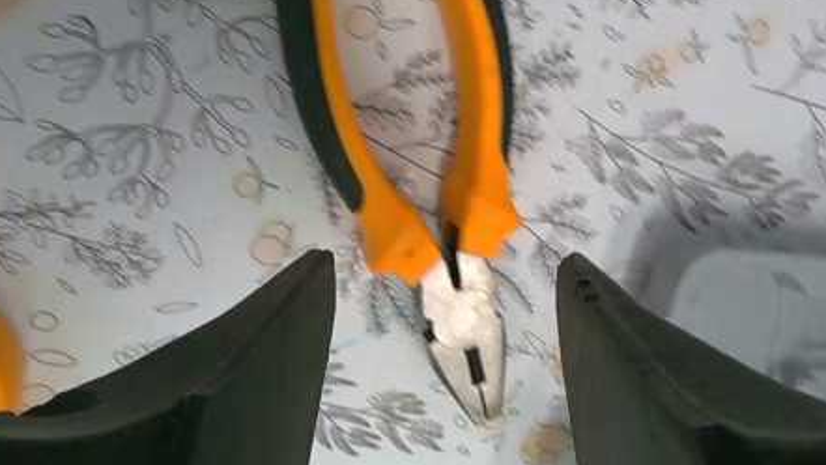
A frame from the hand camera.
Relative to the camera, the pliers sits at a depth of 0.212 m.
